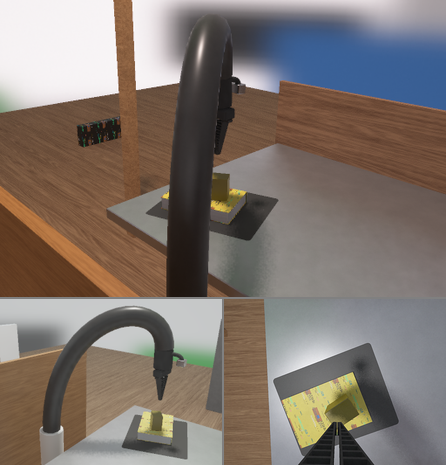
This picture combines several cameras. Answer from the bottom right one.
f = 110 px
### If you measured straight from the book seen at column 315, row 404 to the block seen at column 341, row 410 with a ruler, what would you get? I need it in mm.
~86 mm

### Please report the distance between the lens and the block seen at column 341, row 410. I need it in mm.
~200 mm

### Looking at this photo, what's the depth of the book seen at column 315, row 404? I need it in mm.
~263 mm

### Say how far the surface at column 246, row 401 is from the surface at column 435, row 342. I need it in mm.
~1582 mm

### Which sits further from the lens, the surface at column 397, row 416 or the surface at column 246, row 401?
the surface at column 246, row 401

### Camera-to-surface at column 435, row 342 range? I need it in mm.
~281 mm

### depth from camera for the surface at column 368, row 392
I need it in mm.
~290 mm

